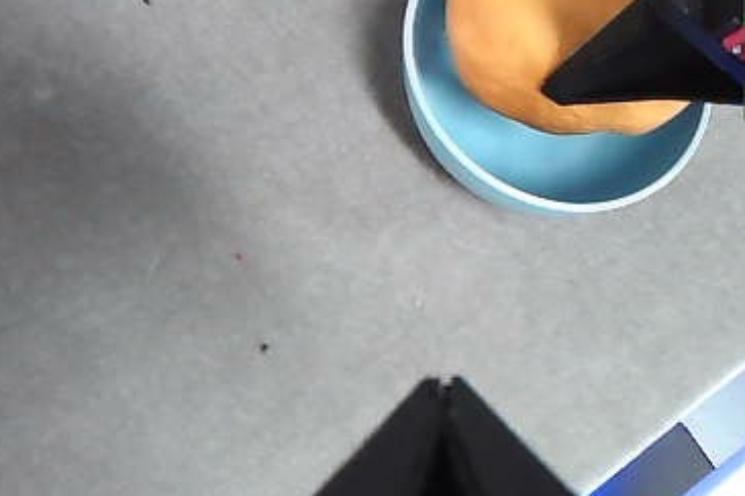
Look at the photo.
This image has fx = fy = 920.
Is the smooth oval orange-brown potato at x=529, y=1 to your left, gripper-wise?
no
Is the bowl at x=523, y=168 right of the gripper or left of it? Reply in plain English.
To line up with the bowl at x=523, y=168, the gripper must shift right.
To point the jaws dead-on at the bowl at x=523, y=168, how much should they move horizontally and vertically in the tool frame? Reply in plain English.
In the gripper's own frame, pointing the fingers straight at the bowl at x=523, y=168 calls for a shift of 3.2 cm to the right and 4.0 cm down.
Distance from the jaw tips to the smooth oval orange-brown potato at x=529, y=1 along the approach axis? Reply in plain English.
In the gripper's forward direction, the gap from the tips to the smooth oval orange-brown potato at x=529, y=1 measures 20.7 cm.
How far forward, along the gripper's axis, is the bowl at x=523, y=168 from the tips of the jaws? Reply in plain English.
The forward distance from the fingertips along the tool axis to the bowl at x=523, y=168 is 25.5 cm.
